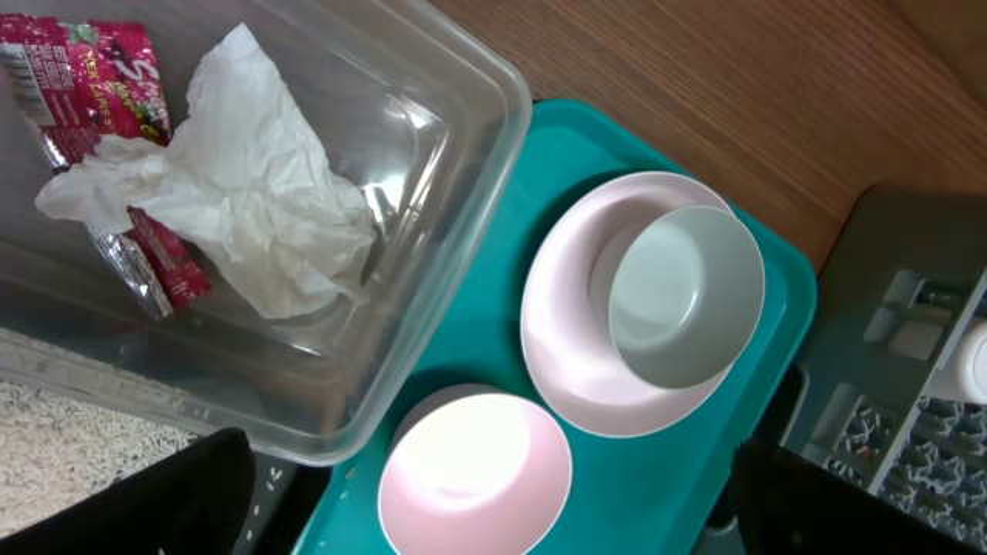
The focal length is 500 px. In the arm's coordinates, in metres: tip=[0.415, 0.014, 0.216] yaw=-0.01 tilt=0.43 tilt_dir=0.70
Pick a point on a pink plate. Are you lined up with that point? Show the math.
Pink plate: pixel (591, 390)
Going straight down, the gripper lands at: (371, 270)
Gap right in the image ≈ 0.150 m
Gap up in the image ≈ -0.093 m
Image right, in the arm's axes = (cos(yaw), sin(yaw)) = (cos(-0.01), sin(-0.01)) = (1.000, -0.010)
Image up, in the arm's axes = (-sin(yaw), cos(yaw)) = (0.010, 1.000)
Move = gap right × image right + gap up × image up = 0.150 × (1.000, -0.010) + (-0.093) × (0.010, 1.000) = (0.149, -0.095) m
Target = tip + move = (0.415, 0.014) + (0.149, -0.095) = (0.564, -0.081) m
Distance to move = √(0.149² + (-0.095)²) = 0.177 m
Lined up (within 0.02 m)? 0.177 ≥ 0.02, so no
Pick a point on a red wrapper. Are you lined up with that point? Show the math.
Red wrapper: pixel (80, 67)
Going straight down, the gripper lands at: (371, 270)
Gap right in the image ≈ -0.126 m
Gap up in the image ≈ 0.100 m
Image right, in the arm's axes = (cos(yaw), sin(yaw)) = (cos(-0.01), sin(-0.01)) = (1.000, -0.010)
Image up, in the arm's axes = (-sin(yaw), cos(yaw)) = (0.010, 1.000)
Move = gap right × image right + gap up × image up = -0.126 × (1.000, -0.010) + 0.100 × (0.010, 1.000) = (-0.125, 0.101) m
Target = tip + move = (0.415, 0.014) + (-0.125, 0.101) = (0.290, 0.115) m
Distance to move = √((-0.125)² + 0.101²) = 0.161 m
Lined up (within 0.02 m)? 0.161 ≥ 0.02, so no
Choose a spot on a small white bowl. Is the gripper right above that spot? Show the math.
Small white bowl: pixel (478, 469)
Going straight down, the gripper lands at: (371, 270)
Gap right in the image ≈ 0.066 m
Gap up in the image ≈ -0.138 m
Image right, in the arm's axes = (cos(yaw), sin(yaw)) = (cos(-0.01), sin(-0.01)) = (1.000, -0.010)
Image up, in the arm's axes = (-sin(yaw), cos(yaw)) = (0.010, 1.000)
Move = gap right × image right + gap up × image up = 0.066 × (1.000, -0.010) + (-0.138) × (0.010, 1.000) = (0.065, -0.139) m
Target = tip + move = (0.415, 0.014) + (0.065, -0.139) = (0.480, -0.125) m
Distance to move = √(0.065² + (-0.139)²) = 0.153 m
Lined up (within 0.02 m)? 0.153 ≥ 0.02, so no
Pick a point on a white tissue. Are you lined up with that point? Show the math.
White tissue: pixel (241, 187)
Going straight down, the gripper lands at: (371, 270)
Gap right in the image ≈ -0.063 m
Gap up in the image ≈ 0.048 m
Image right, in the arm's axes = (cos(yaw), sin(yaw)) = (cos(-0.01), sin(-0.01)) = (1.000, -0.010)
Image up, in the arm's axes = (-sin(yaw), cos(yaw)) = (0.010, 1.000)
Move = gap right × image right + gap up × image up = -0.063 × (1.000, -0.010) + 0.048 × (0.010, 1.000) = (-0.063, 0.049) m
Target = tip + move = (0.415, 0.014) + (-0.063, 0.049) = (0.352, 0.063) m
Distance to move = √((-0.063)² + 0.049²) = 0.080 m
Lined up (within 0.02 m)? 0.080 ≥ 0.02, so no
